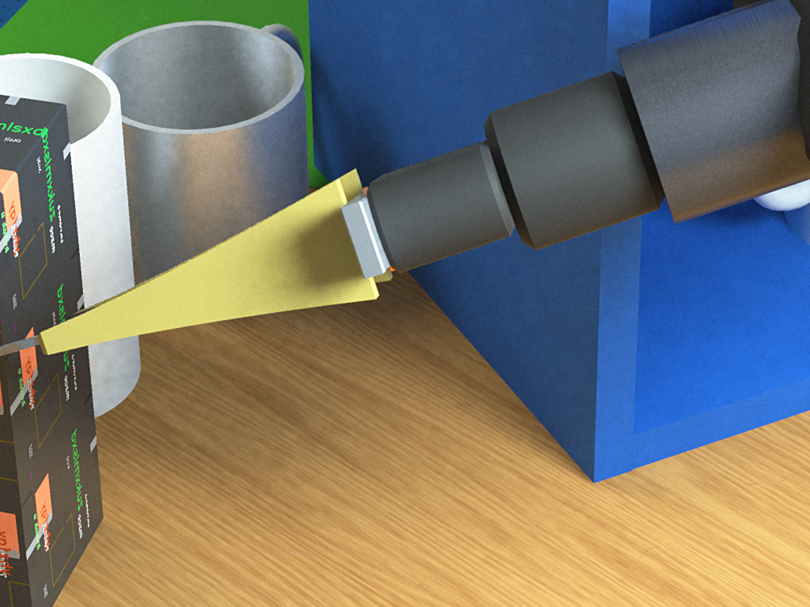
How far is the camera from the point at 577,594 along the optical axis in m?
1.00

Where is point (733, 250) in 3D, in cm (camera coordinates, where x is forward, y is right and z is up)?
(113.3, 12.1, 1.9)

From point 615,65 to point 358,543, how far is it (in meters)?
0.19

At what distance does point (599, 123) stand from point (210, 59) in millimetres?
347

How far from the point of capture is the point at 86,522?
1019mm

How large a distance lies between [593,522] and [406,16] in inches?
7.60

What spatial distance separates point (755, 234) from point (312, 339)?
0.559 ft

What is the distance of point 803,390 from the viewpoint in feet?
3.52

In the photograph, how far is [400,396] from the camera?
3.575 ft

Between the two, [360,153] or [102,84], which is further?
[360,153]

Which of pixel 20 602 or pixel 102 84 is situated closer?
pixel 20 602

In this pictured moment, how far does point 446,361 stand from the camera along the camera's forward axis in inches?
43.54

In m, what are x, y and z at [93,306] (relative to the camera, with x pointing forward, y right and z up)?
(0.887, -0.090, -0.001)

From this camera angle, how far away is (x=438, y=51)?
106.7 centimetres

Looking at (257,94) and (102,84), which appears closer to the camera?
(102,84)

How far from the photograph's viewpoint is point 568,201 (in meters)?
0.83

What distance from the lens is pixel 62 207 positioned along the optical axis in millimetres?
950
